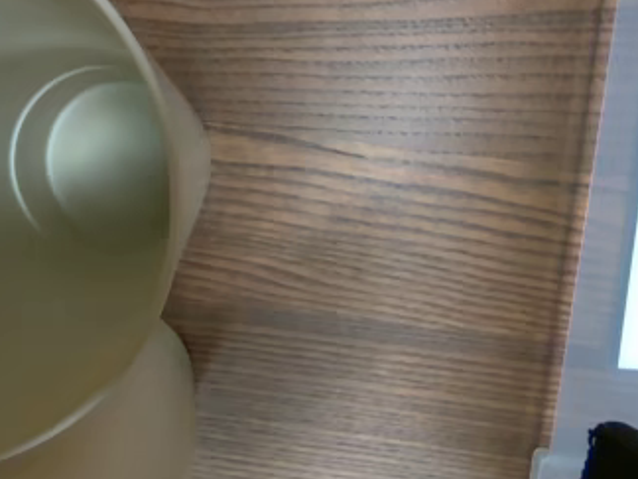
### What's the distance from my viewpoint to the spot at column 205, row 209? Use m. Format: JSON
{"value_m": 0.263}

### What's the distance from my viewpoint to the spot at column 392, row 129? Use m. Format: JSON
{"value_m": 0.262}

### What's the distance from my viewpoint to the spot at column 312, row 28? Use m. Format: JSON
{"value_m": 0.254}

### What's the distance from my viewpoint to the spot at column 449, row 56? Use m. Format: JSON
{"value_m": 0.259}

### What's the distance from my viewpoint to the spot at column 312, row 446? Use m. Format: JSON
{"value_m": 0.281}

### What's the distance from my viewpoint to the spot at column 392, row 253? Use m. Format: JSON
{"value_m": 0.270}

